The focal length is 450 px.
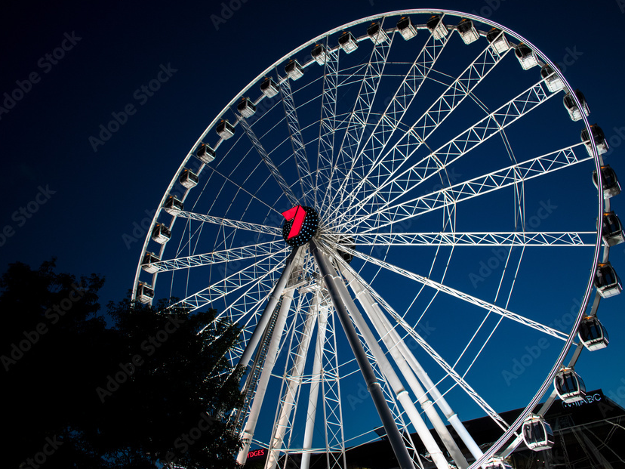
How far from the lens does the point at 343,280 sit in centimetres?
1820

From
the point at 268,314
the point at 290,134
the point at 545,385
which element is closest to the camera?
the point at 545,385

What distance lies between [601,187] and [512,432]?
29.8 ft

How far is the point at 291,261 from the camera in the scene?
1969cm

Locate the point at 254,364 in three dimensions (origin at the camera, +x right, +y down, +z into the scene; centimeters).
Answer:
(-221, 493, 1731)

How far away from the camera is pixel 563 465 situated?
102ft

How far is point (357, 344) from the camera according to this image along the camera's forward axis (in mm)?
14366

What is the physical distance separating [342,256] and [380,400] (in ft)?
28.0

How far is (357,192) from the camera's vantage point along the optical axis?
20589mm

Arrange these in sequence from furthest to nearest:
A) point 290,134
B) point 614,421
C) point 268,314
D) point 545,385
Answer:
point 614,421 > point 290,134 > point 268,314 > point 545,385

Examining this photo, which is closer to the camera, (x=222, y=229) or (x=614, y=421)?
(x=222, y=229)

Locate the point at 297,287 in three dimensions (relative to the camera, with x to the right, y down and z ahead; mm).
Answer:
(-636, 2299, 19746)

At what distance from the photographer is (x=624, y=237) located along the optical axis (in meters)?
15.2

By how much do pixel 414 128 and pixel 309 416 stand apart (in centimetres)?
1301

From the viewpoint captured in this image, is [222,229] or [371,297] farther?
[222,229]

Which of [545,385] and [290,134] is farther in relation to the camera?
[290,134]

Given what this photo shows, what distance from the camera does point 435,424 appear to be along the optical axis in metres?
15.1

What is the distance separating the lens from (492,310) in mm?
15948

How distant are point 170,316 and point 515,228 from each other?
12.2 metres

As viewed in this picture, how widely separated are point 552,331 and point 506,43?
40.0 ft

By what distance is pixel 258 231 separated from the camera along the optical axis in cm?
2167

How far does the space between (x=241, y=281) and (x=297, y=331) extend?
351 centimetres

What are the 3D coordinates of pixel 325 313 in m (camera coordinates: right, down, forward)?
(0.61, 3.64, 20.99)
